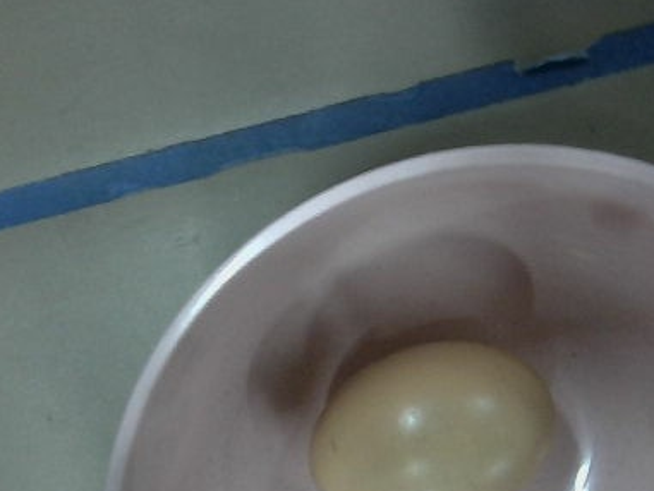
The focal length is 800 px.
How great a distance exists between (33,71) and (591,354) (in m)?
0.16

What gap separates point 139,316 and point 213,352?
6.2 cm

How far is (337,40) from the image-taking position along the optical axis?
205 millimetres

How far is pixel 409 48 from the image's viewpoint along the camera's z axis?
0.667ft

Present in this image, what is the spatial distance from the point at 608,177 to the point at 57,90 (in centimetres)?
14.3

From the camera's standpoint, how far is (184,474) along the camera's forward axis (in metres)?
0.17

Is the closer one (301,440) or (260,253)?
(260,253)

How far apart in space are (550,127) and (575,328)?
0.05 meters

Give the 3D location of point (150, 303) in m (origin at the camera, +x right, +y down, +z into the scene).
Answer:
(-0.047, 0.015, 0.216)

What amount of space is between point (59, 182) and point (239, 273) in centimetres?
9.3

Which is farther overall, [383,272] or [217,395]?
[383,272]

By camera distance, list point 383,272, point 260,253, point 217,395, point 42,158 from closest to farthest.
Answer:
1. point 260,253
2. point 217,395
3. point 383,272
4. point 42,158

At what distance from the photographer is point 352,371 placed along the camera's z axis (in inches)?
8.03

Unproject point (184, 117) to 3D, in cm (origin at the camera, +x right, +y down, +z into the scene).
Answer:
(-3.7, -3.3, 21.0)

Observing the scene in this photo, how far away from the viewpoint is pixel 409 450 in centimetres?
17.5

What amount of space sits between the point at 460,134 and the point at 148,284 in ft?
0.30

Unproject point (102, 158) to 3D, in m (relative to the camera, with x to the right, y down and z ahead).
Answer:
(-0.059, -0.023, 0.213)

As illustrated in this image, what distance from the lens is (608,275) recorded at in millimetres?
184

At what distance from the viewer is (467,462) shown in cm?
17.4

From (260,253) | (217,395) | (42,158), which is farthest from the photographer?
(42,158)

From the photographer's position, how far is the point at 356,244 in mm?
171

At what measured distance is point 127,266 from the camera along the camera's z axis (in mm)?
216

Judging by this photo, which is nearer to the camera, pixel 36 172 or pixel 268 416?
pixel 268 416
